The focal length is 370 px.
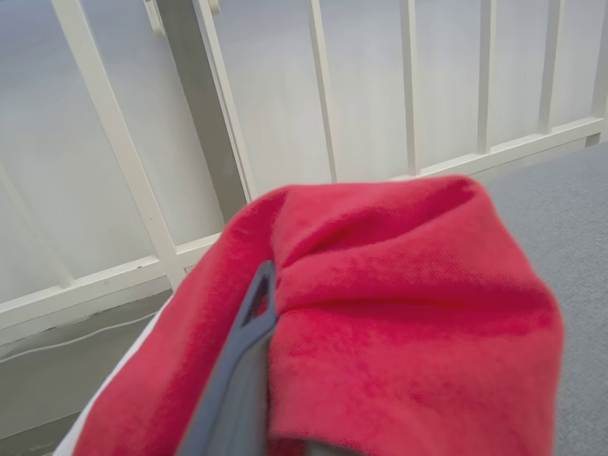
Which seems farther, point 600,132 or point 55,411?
point 600,132

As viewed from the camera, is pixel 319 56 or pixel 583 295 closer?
pixel 583 295

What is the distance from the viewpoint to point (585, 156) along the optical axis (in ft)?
1.595

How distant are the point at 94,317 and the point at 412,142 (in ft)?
2.922

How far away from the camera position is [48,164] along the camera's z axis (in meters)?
0.798

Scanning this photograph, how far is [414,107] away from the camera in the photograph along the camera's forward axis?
772 mm

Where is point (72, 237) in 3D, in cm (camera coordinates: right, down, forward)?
(-58.8, 2.4, 87.1)

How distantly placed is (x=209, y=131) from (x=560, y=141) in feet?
2.836

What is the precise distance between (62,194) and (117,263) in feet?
0.722

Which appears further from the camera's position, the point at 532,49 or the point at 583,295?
the point at 532,49

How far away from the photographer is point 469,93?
0.900 metres

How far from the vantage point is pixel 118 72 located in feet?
2.574

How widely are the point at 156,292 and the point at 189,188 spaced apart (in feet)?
0.970

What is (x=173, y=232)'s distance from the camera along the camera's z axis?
0.954 meters

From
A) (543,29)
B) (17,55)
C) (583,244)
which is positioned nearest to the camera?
(583,244)

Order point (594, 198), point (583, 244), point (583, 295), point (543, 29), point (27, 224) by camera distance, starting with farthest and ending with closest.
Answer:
1. point (543, 29)
2. point (27, 224)
3. point (594, 198)
4. point (583, 244)
5. point (583, 295)

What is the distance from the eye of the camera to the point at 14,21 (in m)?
0.684

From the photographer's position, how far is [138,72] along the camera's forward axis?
80.3 centimetres

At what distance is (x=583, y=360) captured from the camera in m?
0.244

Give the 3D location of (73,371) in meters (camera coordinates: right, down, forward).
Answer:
(-0.494, 0.309, 0.721)

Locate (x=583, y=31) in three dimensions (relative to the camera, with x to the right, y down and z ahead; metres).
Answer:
(0.683, -0.481, 0.931)

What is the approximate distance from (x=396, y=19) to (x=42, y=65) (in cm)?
78.9

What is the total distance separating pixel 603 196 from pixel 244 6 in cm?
75.0
